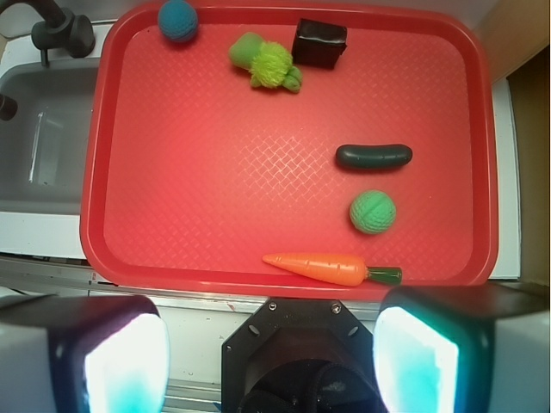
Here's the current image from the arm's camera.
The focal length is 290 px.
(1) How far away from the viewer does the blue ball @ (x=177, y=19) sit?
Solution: 28.4 centimeters
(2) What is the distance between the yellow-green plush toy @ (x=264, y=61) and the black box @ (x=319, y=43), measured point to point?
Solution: 5.6 centimeters
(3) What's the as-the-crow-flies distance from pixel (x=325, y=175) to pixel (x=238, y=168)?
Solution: 9.1 centimeters
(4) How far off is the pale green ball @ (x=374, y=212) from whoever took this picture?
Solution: 25.2 centimeters
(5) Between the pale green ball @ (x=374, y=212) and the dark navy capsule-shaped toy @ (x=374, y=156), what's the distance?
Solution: 5.9 centimeters
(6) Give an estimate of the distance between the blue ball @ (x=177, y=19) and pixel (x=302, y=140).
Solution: 18.2 centimeters
